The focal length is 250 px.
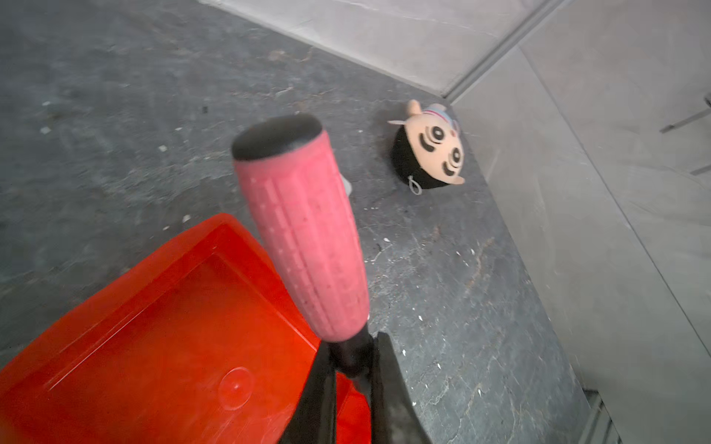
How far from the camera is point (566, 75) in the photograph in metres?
0.536

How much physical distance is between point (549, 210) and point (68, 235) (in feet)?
2.547

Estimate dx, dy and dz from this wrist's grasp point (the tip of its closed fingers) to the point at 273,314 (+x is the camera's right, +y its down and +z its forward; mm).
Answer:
(-75, 37, 135)

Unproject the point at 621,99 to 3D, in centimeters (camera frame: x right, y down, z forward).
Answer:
(51.6, -20.3, 48.0)

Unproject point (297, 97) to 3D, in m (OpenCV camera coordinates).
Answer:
(-0.084, -0.157, 0.365)

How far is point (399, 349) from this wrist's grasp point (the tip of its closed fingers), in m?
0.227

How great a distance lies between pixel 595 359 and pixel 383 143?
0.646m

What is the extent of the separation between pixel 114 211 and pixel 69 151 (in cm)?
5.7

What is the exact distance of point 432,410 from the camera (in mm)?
282

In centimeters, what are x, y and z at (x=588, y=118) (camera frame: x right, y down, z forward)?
(48.7, -18.1, 51.7)

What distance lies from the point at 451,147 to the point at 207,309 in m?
0.360

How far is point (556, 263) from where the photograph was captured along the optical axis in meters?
0.580

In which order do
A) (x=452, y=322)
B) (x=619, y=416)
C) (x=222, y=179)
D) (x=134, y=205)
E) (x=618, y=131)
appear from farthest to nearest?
(x=619, y=416) → (x=618, y=131) → (x=452, y=322) → (x=222, y=179) → (x=134, y=205)

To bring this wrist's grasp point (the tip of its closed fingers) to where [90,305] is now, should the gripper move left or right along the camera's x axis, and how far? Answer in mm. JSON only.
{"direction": "left", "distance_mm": 140}

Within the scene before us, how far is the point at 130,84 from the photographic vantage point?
0.244m

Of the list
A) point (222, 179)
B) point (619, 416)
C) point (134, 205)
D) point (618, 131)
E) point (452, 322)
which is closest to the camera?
point (134, 205)

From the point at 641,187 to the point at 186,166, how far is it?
0.748 m

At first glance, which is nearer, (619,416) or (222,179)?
(222,179)

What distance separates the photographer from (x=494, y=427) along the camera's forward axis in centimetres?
32.2

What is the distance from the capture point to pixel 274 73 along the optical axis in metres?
0.358

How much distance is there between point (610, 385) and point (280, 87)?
851 millimetres

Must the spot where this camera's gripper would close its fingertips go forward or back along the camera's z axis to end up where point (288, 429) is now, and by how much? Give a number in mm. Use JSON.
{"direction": "back", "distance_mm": 35}

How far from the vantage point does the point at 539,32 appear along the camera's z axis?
1.841ft

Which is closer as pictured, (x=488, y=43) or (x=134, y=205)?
(x=134, y=205)

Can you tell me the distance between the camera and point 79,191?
0.631ft

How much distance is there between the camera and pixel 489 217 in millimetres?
544

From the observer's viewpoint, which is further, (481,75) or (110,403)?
(481,75)
